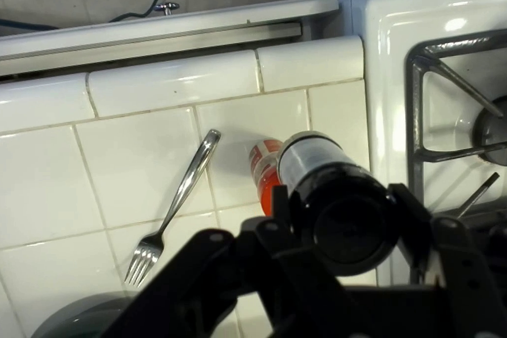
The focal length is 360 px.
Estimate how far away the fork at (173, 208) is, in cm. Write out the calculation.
Actual size ≈ 18.4 cm
Endpoints: (128, 284), (219, 132)
Size in the image = √((219 - 128)² + (284 - 132)²) = 177 px
Distance from the camera = focal length · actual size / size in the image = 360 · 18.4 / 177 = 37.4 cm
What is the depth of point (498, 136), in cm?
40.8
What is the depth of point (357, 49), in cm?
35.4
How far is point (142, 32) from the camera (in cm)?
37.3
